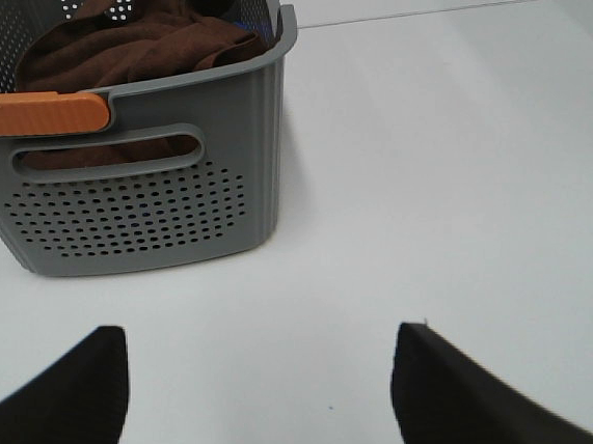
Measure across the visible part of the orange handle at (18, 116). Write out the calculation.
Real span ≈ 2.5 cm
Edge pixels: (18, 92), (19, 136)
Span in pixels = √((19 − 18)² + (136 − 92)²) = 44 px
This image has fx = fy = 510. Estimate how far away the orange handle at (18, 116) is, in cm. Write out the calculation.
Distance = focal length × real span ÷ span in pixels = 510 × 2.5 ÷ 44 = 29.0 cm
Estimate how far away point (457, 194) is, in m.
0.49
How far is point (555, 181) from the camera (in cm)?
50.0
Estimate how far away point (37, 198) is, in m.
0.36
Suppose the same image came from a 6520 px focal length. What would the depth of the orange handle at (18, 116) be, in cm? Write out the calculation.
Distance = focal length × real span ÷ span in pixels = 6520 × 2.5 ÷ 44 = 370.5 cm
